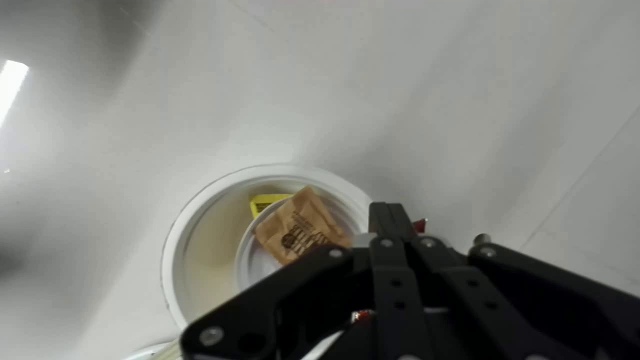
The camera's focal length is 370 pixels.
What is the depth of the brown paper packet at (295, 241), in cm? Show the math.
Actual span ~ 4.6 cm
Edges: (274, 258), (330, 213)
Apparent span = sqrt((330 - 274)**2 + (258 - 213)**2) = 72 px
Depth = focal length * actual span / apparent span = 370 * 4.6 / 72 = 23.6 cm
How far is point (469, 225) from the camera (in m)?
0.289
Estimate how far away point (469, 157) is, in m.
0.276
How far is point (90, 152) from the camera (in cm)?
26.3
